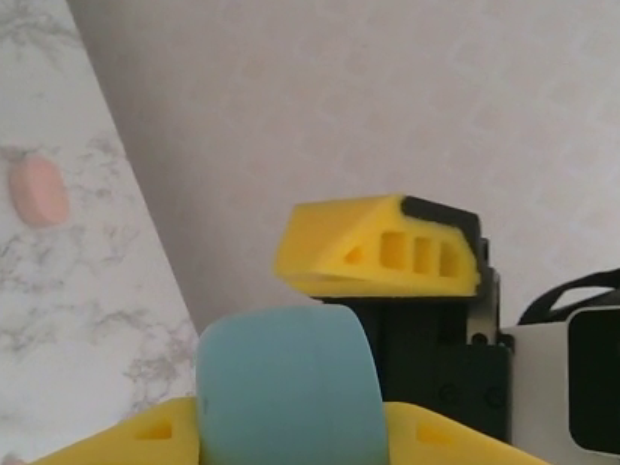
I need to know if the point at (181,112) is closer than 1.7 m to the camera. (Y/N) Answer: Y.
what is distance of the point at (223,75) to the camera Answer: 0.679 m.
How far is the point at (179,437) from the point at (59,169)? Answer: 0.520 m.
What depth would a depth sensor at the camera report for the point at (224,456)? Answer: 0.077 m.
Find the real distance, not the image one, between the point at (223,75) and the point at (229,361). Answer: 0.633 m.
